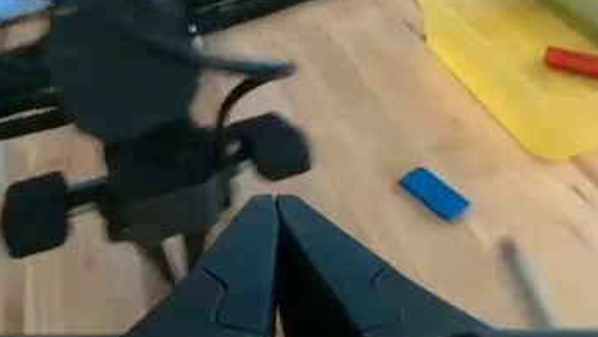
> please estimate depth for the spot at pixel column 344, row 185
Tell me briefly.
From the lens, the spot at pixel column 344, row 185 is about 43.0 cm away.
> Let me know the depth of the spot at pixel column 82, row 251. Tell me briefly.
The spot at pixel column 82, row 251 lies at roughly 41.8 cm from the camera.
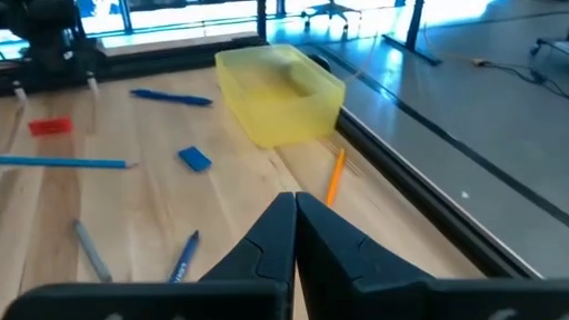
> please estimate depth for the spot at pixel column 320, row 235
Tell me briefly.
From the lens, the spot at pixel column 320, row 235 is about 7.8 cm away.
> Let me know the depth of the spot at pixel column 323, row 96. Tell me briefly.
The spot at pixel column 323, row 96 lies at roughly 43.5 cm from the camera.
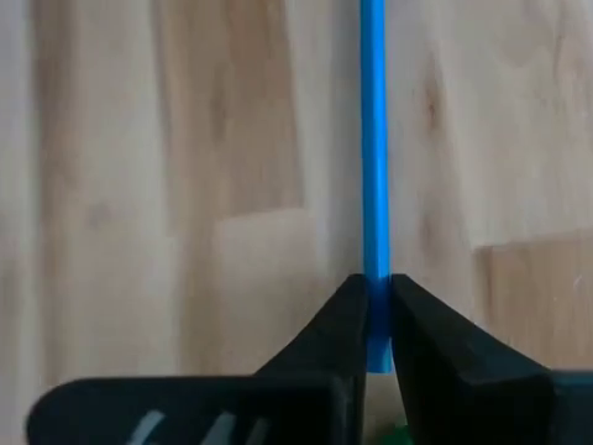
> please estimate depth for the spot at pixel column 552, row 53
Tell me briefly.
From the lens, the spot at pixel column 552, row 53 is about 11.0 cm away.
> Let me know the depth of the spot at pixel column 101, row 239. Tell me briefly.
The spot at pixel column 101, row 239 lies at roughly 13.4 cm from the camera.
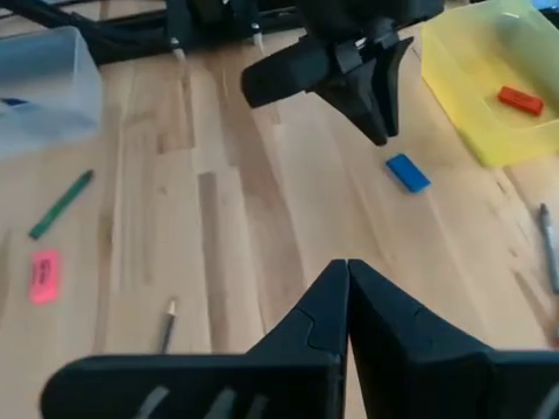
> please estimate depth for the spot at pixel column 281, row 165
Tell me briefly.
From the lens, the spot at pixel column 281, row 165 is about 41.0 cm away.
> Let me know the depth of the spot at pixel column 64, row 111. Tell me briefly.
The spot at pixel column 64, row 111 lies at roughly 42.7 cm from the camera.
